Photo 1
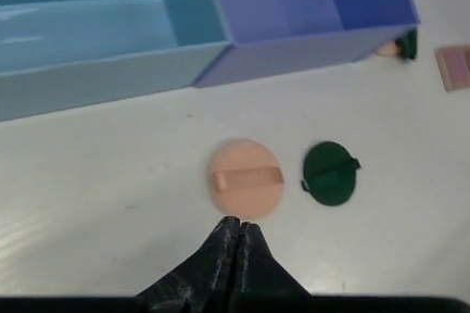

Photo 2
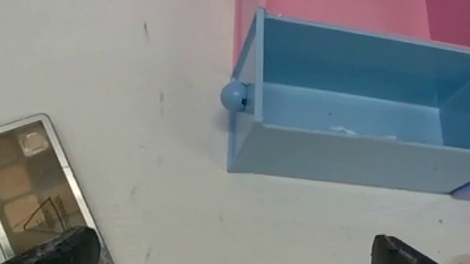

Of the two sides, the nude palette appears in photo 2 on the left.
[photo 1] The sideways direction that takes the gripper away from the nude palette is left.
